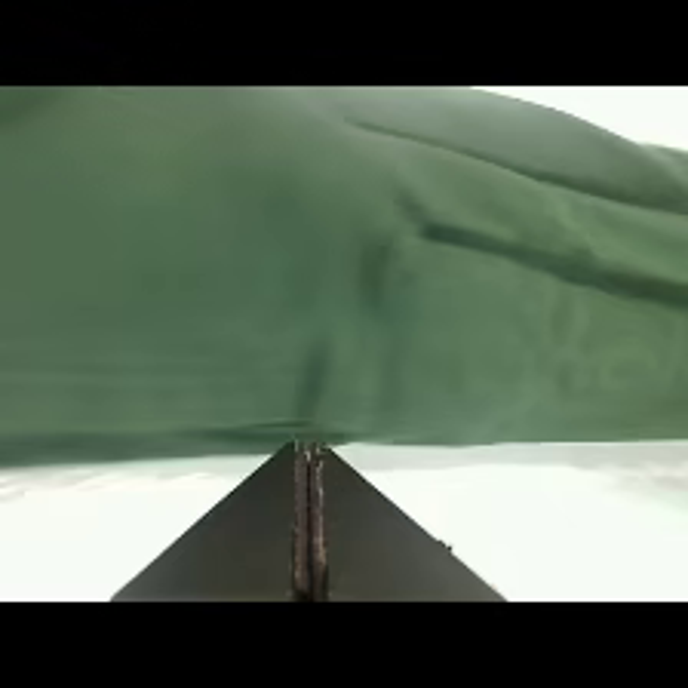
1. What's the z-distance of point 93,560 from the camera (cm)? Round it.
~26 cm
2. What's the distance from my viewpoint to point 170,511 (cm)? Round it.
~28 cm
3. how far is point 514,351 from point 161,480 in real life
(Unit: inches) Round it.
~7 in
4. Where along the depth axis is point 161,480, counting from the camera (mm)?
~277 mm
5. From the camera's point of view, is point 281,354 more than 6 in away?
Yes
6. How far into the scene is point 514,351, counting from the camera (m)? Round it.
~0.36 m
